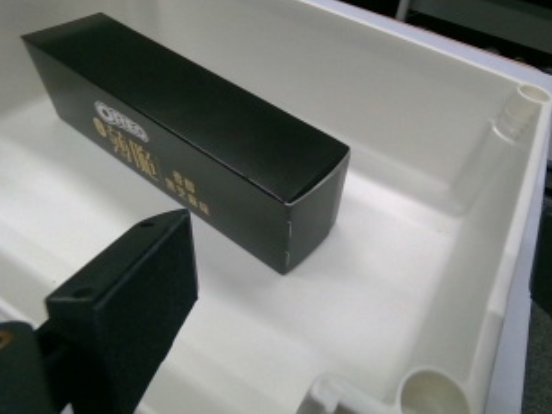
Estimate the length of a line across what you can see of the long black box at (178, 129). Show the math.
Physical size ≈ 6.8 cm
Edges: (145, 176), (216, 76)
Apparent size = √((216 - 145)² + (176 - 76)²) = 123 px
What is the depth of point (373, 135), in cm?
26.6
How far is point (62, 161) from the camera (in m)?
0.226
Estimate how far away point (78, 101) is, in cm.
21.6
